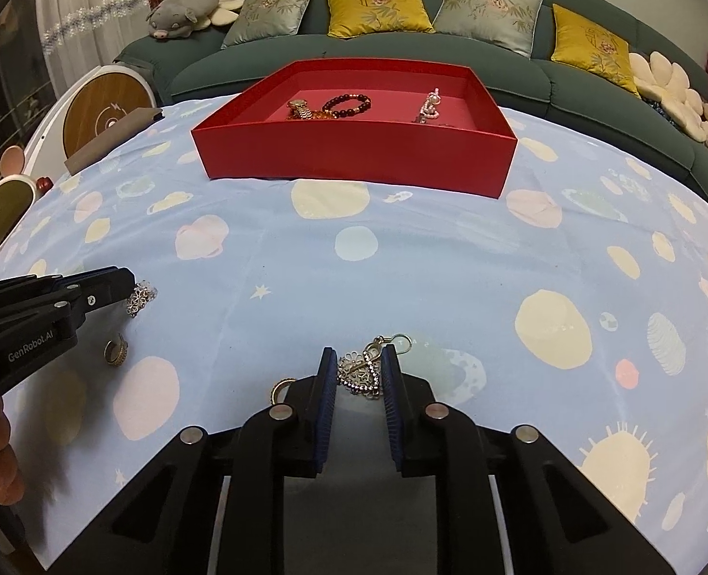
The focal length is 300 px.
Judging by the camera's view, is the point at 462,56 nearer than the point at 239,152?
No

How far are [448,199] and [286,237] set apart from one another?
111mm

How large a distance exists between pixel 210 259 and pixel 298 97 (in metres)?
0.290

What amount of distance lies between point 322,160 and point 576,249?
187 millimetres

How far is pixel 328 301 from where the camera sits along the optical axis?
0.148 m

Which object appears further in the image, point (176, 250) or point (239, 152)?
point (239, 152)

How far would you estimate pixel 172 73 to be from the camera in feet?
2.772

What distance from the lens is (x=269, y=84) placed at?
0.278 meters

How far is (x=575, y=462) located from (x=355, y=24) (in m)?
1.315

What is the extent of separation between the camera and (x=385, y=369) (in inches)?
4.33

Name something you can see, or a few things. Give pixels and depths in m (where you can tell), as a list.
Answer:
- rhinestone heart earring (359, 370): 0.125 m
- gold hoop earring (115, 350)

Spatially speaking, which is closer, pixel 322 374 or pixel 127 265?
pixel 322 374

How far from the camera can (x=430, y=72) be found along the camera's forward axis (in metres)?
0.302

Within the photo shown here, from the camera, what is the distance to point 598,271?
14.7 cm

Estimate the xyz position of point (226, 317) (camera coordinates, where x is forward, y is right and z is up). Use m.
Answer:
(0.145, -0.066, -0.016)

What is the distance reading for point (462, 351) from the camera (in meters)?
0.128

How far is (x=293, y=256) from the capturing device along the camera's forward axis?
0.549 ft

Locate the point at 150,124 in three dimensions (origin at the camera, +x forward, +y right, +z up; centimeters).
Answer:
(37.9, -36.4, 28.5)
